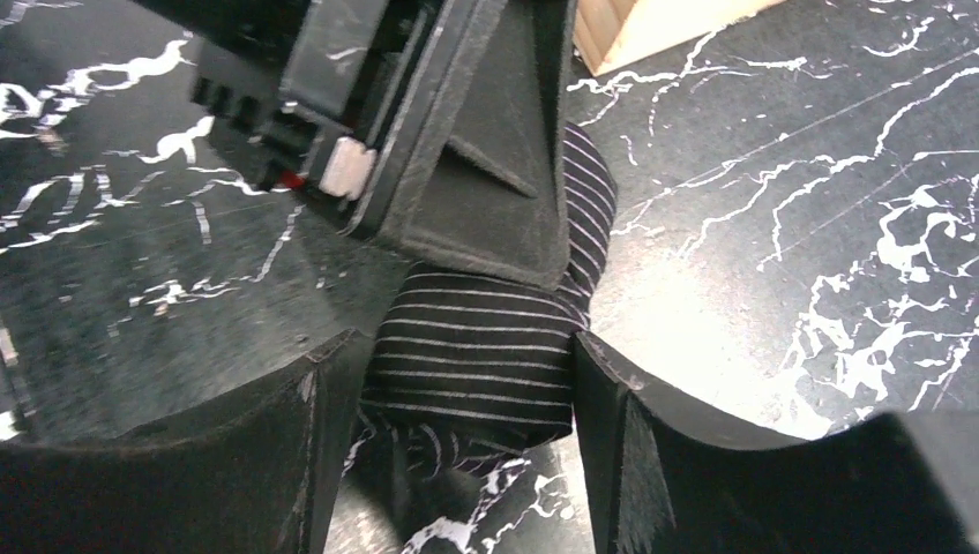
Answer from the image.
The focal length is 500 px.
Input: Can you tell how far the striped underwear is from the camera in cm?
Output: 12.6 centimetres.
